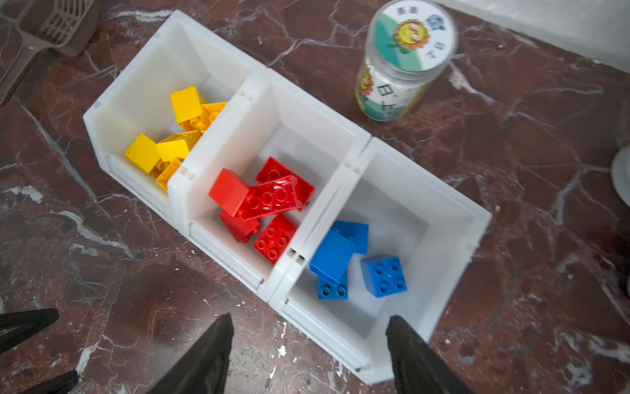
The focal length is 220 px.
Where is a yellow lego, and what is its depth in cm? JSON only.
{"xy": [143, 153], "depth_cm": 25.5}
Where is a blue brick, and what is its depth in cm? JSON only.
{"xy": [381, 268], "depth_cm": 21.9}
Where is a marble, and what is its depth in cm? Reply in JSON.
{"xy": [517, 127], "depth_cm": 28.8}
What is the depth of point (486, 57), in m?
0.306
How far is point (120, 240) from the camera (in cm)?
27.2
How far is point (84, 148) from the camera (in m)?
0.294
